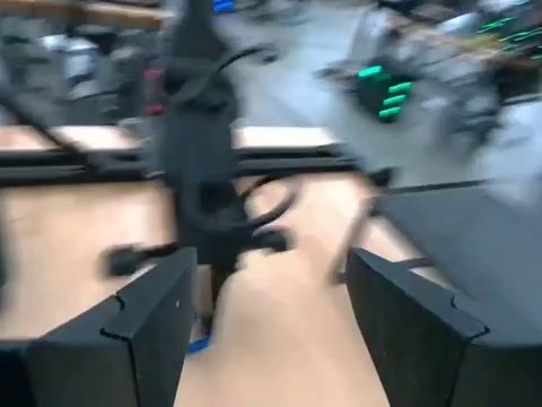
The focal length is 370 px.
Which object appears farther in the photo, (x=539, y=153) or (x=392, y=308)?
(x=539, y=153)

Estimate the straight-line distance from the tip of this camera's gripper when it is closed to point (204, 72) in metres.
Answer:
0.24

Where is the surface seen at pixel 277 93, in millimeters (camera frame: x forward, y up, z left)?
(3326, 993, -49)

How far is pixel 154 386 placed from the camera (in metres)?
0.07

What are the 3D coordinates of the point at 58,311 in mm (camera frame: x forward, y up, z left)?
(366, -112, 222)

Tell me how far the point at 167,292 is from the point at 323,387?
35.3 cm

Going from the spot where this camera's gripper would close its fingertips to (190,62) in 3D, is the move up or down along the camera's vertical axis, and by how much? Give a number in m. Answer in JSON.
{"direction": "up", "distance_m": 0.139}

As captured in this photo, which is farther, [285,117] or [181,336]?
[285,117]

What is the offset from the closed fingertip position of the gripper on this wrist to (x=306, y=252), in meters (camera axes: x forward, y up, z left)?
(0.428, -0.053, -0.048)

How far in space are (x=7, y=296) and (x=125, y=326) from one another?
1.291 ft

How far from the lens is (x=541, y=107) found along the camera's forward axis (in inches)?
116.37

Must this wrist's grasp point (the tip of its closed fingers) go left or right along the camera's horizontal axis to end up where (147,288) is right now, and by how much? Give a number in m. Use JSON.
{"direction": "left", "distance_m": 0.028}

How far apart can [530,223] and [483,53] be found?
3.04 metres

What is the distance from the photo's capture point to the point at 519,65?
292.3 centimetres

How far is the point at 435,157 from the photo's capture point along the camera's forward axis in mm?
3057

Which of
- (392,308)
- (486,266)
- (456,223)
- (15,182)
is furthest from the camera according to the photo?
(15,182)

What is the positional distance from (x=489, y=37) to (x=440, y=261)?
11.090 feet

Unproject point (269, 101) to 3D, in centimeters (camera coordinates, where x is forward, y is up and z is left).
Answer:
(320.3, 88.9, 2.1)

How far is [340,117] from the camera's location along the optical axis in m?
3.27

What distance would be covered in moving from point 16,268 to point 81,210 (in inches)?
4.73

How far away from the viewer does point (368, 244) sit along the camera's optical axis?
587 millimetres

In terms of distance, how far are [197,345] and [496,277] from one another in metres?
0.30

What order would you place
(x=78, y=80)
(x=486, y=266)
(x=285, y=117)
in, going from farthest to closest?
(x=285, y=117) > (x=78, y=80) > (x=486, y=266)

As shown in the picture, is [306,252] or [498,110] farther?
[498,110]

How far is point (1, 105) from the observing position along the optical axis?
0.43m

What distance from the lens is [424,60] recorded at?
10.760 feet

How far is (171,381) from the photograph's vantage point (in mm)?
79
